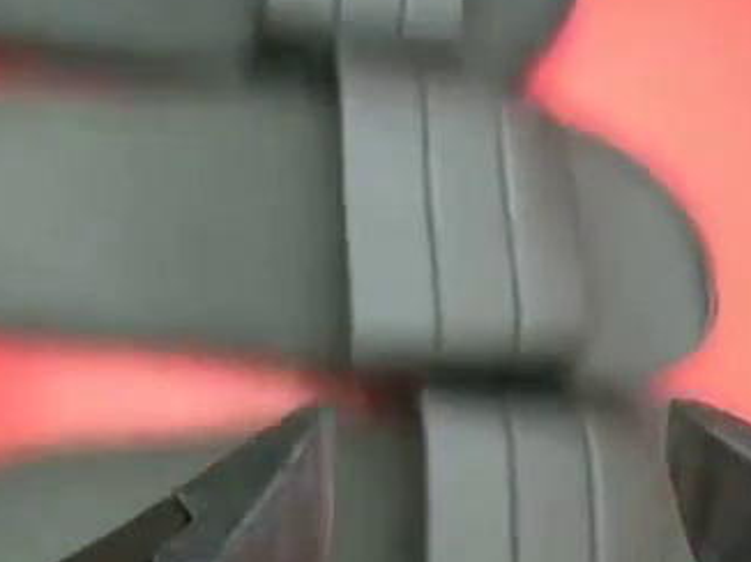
How far away from the fingertips is the ribbed strap at pixel (487, 337)? ~11.6 cm.
